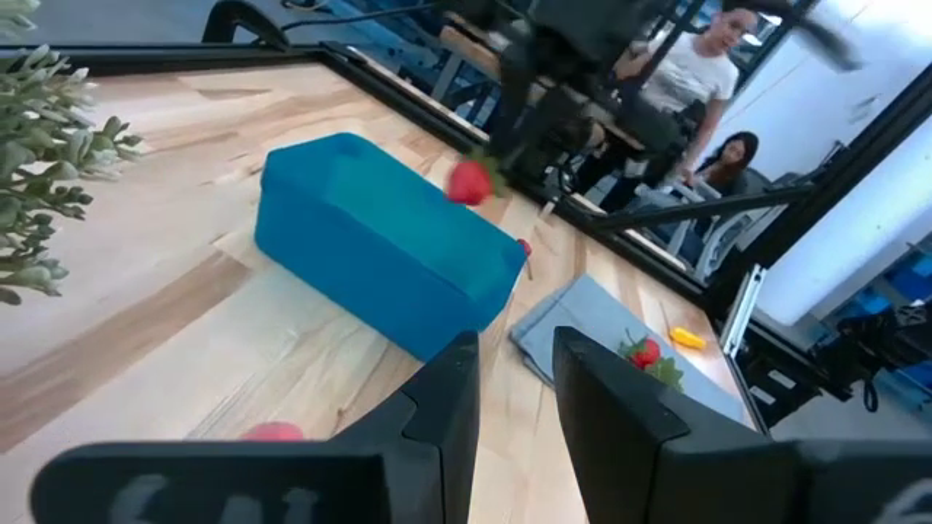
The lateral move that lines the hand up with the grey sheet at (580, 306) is 109 mm to the right.
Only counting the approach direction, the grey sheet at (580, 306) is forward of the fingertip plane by 380 mm.
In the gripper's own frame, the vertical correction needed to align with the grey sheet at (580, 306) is 164 mm down.
